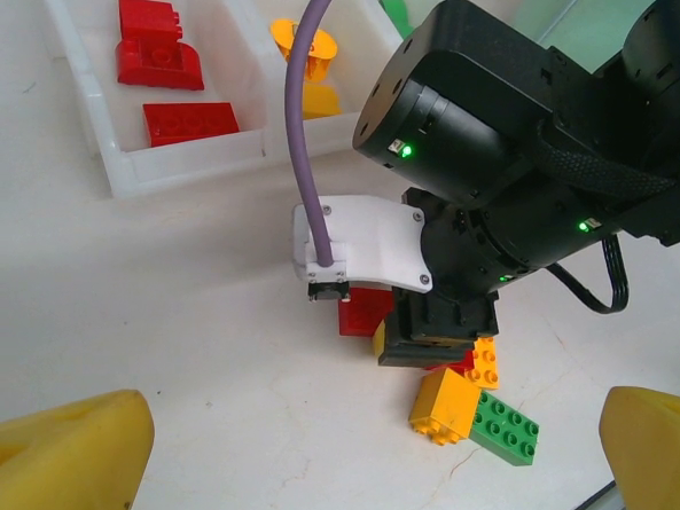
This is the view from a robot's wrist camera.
Which side of the frame must the containers seen at x=184, y=165 be shifted toward so it is in line with the gripper?
[A] right [B] left
Answer:
[A]
Moving the containers seen at x=184, y=165 toward the orange-yellow lego seen at x=450, y=403: is that a move to the left or to the right in this view?
[A] right [B] left
Answer:
[A]
Picture the camera frozen in place: which way must the green lego seen at x=502, y=426 move to reach the horizontal centre of the image?
[A] right [B] left
Answer:
[B]
If the gripper has to avoid the green lego seen at x=502, y=426, which way should it move vertically in the image, up or down?
[A] down [B] up
Answer:
[B]
If the gripper moves 3 in straight forward, do its fingertips overshoot the position level with the orange-yellow lego seen at x=450, y=403?
[A] No [B] Yes
Answer:
[A]
